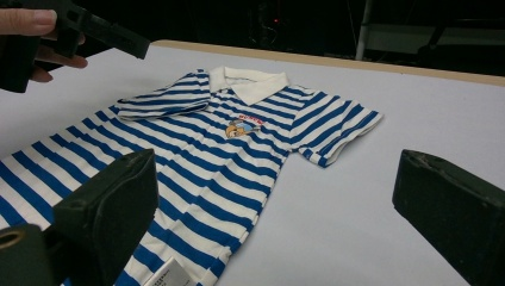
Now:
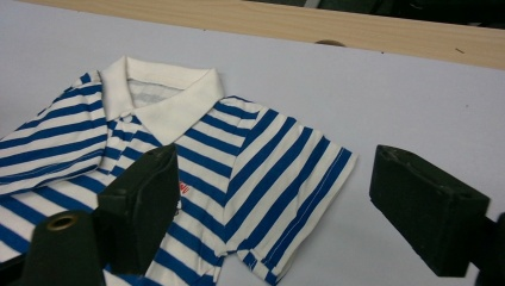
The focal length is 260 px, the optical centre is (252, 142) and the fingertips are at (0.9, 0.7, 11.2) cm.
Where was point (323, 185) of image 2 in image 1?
[359, 125]
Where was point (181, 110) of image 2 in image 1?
[261, 89]
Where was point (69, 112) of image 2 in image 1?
[188, 84]
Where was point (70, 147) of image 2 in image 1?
[186, 100]
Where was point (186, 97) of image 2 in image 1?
[264, 83]
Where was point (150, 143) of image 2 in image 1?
[239, 103]
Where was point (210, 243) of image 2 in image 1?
[279, 145]
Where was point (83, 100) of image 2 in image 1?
[197, 80]
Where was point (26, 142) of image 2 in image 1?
[159, 95]
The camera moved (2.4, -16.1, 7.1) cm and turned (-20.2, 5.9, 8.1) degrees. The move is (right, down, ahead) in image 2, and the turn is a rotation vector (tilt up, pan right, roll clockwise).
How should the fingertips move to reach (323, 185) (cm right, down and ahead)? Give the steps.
Same point in image 1: (359, 125)
Lens distortion: small
With the camera's turn undone = (359, 125) rotated by (20.2, -5.9, -8.1) degrees = (327, 15)
Disparity in y = 15 - 185 = -170 px
Pixels from centre = 15 - 142 = -127 px
Depth = (focal length * move down - pixels from centre * move ahead) / disparity = (260 * (-16.1) - (-127) * 7.1) / (-170) = (-4186 - (-901.7)) / (-170) = -3284.3 / (-170) = 19.3 cm
Right of the camera = (x - centre x) * depth / focal length = (323 - 252) * 19.3 / 260 = 5.3 cm
Down from the camera = (y - centre y) * depth / focal length = (185 - 142) * 19.3 / 260 = 3.2 cm
Offset = (right, down, depth) - fingertips = (5.3, 3.2, 19.3) - (0.9, 0.7, 11.2) = (4.4, 2.5, 8.1) cm
If I closed now, would that point be between the fingertips? no
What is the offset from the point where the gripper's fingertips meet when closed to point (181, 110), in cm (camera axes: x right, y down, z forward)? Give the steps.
Same point in image 1: (261, 89)
Lens distortion: small
With the camera's turn undone = (261, 89) rotated by (20.2, -5.9, -8.1) degrees = (217, -18)
Disparity in y = -18 - 110 = -128 px
Pixels from centre = -18 - 142 = -160 px
Depth = (focal length * move down - pixels from centre * move ahead) / disparity = (260 * (-16.1) - (-160) * 7.1) / (-128) = (-4186 - (-1136)) / (-128) = -3050 / (-128) = 23.8 cm
Right of the camera = (x - centre x) * depth / focal length = (181 - 252) * 23.8 / 260 = -6.5 cm
Down from the camera = (y - centre y) * depth / focal length = (110 - 142) * 23.8 / 260 = -2.9 cm
Offset = (right, down, depth) - fingertips = (-6.5, -2.9, 23.8) - (0.9, 0.7, 11.2) = (-7.4, -3.6, 12.6) cm
If I closed now, would that point be between the fingertips? no
